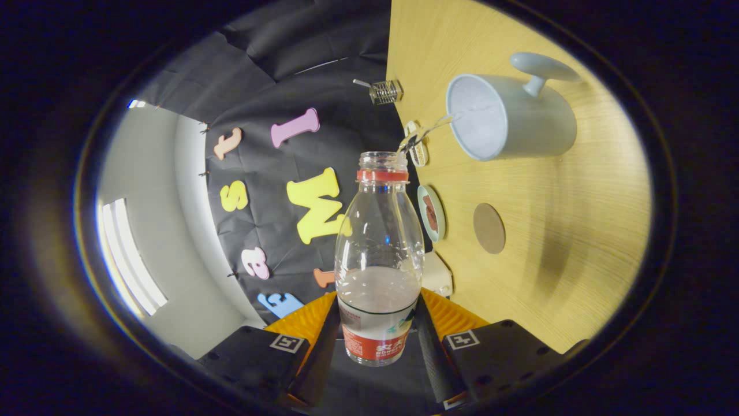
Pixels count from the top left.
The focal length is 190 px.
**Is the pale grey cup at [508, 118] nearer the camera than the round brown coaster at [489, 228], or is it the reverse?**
Of the pale grey cup at [508, 118] and the round brown coaster at [489, 228], the one in front from the camera's view is the pale grey cup.

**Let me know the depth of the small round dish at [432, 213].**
In this image, the depth of the small round dish at [432, 213] is roughly 23.2 inches.

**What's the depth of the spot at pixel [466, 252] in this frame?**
Seen from the camera, the spot at pixel [466, 252] lies at a depth of 18.0 inches.

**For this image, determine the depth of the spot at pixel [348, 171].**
The camera is separated from the spot at pixel [348, 171] by 32.7 inches.

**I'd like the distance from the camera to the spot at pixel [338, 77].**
The spot at pixel [338, 77] is at a depth of 29.6 inches.

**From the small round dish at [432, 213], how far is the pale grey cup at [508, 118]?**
The actual distance between the small round dish at [432, 213] and the pale grey cup at [508, 118] is close to 20.4 inches.

